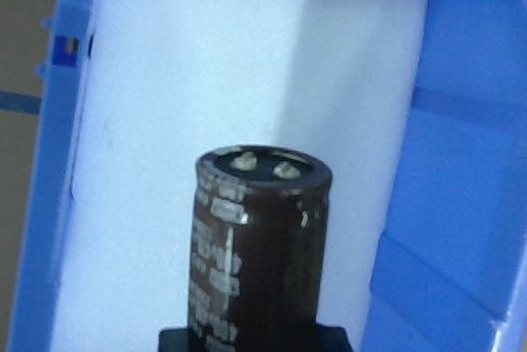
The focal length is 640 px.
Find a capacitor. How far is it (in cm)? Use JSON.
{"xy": [254, 275], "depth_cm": 14.4}
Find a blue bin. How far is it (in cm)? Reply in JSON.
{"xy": [475, 256], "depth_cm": 30.3}
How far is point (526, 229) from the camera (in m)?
0.274
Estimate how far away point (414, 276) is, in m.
0.345
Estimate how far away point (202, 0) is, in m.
0.341
